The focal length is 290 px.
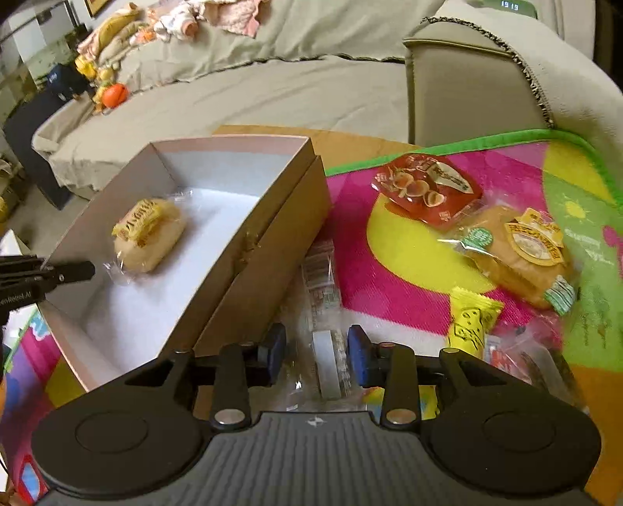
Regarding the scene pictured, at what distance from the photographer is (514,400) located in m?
0.054

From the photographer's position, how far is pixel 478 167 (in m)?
0.231

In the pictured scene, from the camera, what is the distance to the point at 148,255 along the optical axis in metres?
0.216

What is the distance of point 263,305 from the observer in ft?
0.554

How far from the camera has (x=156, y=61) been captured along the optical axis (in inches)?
40.44

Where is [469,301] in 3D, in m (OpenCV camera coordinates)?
(0.090, 0.022, 0.154)

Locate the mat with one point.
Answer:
[389,249]

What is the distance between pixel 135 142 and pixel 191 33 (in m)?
0.607

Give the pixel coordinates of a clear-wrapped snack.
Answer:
(325, 311)

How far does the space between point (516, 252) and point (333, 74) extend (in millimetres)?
678

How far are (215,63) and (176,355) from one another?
1269mm

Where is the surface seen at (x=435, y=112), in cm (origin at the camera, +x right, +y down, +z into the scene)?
(12.1, -15.5, 25.0)

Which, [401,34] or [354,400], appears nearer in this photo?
[354,400]

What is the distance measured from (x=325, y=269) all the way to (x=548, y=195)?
0.221 metres

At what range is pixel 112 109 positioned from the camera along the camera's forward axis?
3.718 ft

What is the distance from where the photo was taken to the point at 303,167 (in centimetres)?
18.2

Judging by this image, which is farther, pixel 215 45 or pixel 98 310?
pixel 215 45

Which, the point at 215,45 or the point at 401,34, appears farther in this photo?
the point at 215,45

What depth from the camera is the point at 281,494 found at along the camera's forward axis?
36 millimetres
